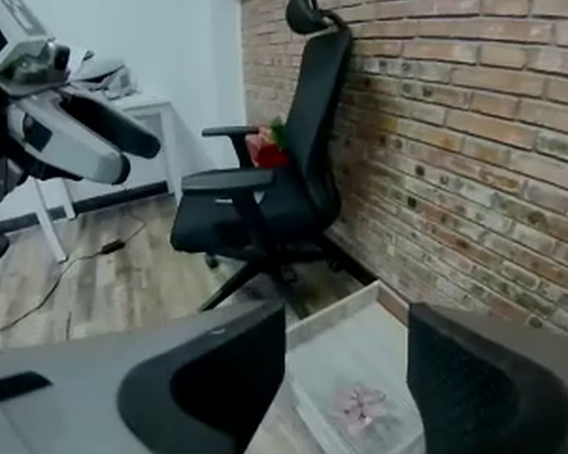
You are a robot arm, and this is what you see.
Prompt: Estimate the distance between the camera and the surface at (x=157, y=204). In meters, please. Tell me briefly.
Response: Maybe 2.06 m.

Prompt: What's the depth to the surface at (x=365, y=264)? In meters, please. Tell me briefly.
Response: Looks like 1.22 m.

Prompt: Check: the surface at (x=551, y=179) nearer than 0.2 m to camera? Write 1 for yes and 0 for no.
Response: 0

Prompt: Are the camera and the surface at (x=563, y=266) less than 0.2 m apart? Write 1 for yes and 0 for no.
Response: 0

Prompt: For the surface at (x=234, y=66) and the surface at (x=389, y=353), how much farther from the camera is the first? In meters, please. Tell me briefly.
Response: The surface at (x=234, y=66) is 1.20 m farther back.

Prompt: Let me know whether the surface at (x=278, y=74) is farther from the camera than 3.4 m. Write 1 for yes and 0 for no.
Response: 0

